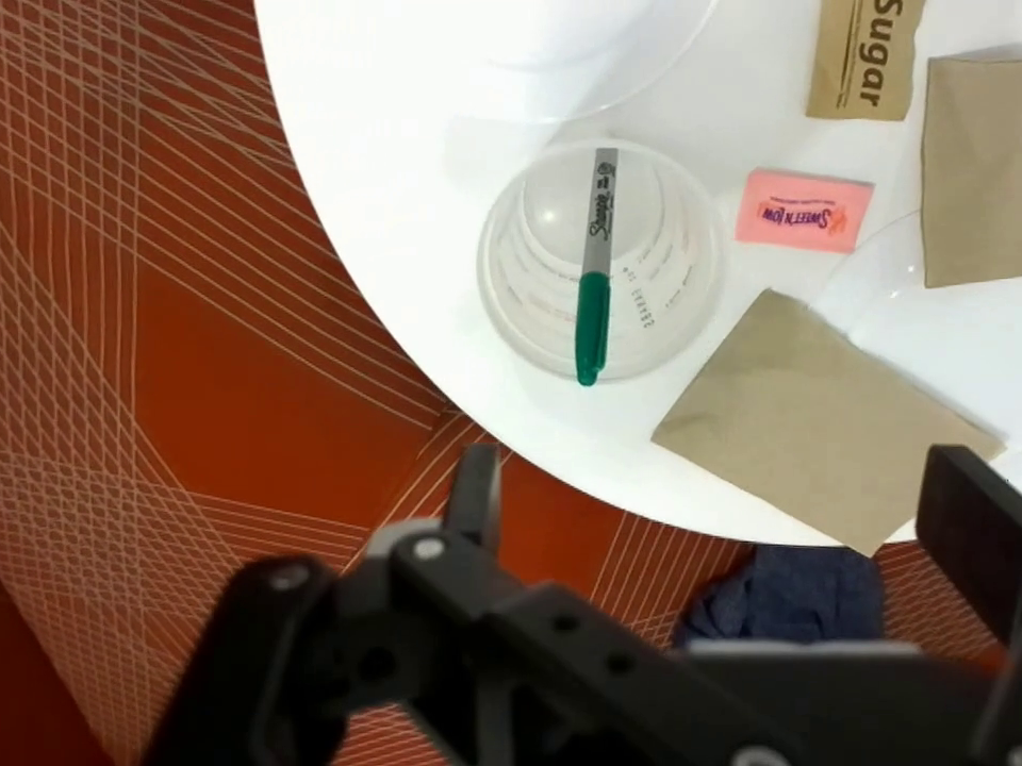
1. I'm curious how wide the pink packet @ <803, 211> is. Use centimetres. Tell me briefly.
The breadth of the pink packet @ <803, 211> is about 3.6 centimetres.
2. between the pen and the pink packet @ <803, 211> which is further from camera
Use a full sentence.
Looking at the pen and the pink packet @ <803, 211>, the one further back is the pink packet.
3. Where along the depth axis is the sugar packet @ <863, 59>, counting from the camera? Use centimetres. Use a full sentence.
Seen from the camera, the sugar packet @ <863, 59> lies at a depth of 35.7 centimetres.
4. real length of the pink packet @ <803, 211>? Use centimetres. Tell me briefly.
Lengthwise, the pink packet @ <803, 211> comes in at around 6.1 centimetres.
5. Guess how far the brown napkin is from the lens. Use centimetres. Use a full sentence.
Along the camera's viewing axis, the brown napkin is 43.4 centimetres out.
